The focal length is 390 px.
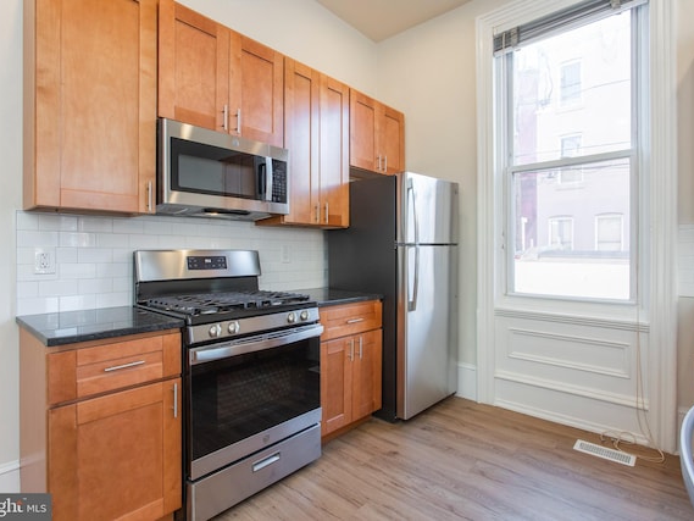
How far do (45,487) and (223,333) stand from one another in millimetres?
785

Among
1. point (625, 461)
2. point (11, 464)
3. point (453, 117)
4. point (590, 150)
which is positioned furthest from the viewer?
point (453, 117)

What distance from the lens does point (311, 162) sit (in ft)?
8.82

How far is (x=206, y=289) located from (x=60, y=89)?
1.22 meters

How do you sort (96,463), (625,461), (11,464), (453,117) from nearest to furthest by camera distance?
1. (96,463)
2. (11,464)
3. (625,461)
4. (453,117)

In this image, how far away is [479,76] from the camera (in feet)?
9.99

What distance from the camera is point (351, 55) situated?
11.6 feet

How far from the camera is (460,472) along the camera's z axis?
213 centimetres

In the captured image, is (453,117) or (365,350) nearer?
(365,350)

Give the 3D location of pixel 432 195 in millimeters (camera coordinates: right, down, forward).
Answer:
(631, -477, 2865)

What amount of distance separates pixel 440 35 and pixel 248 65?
189cm

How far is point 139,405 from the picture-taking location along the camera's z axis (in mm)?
1587

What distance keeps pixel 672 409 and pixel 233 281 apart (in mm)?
2809

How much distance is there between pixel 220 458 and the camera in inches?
70.4

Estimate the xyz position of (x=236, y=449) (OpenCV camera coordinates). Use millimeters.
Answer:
(-518, 885, 1846)

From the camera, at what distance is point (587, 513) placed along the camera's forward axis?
1793mm

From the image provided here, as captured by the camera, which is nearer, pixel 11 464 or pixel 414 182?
pixel 11 464

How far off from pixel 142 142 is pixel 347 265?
1.62 m

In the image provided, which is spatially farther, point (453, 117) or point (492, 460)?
point (453, 117)

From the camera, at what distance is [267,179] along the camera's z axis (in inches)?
91.8

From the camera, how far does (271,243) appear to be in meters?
2.87

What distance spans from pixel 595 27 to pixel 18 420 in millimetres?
4052

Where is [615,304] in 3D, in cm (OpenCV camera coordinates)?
(178, 29, 254)
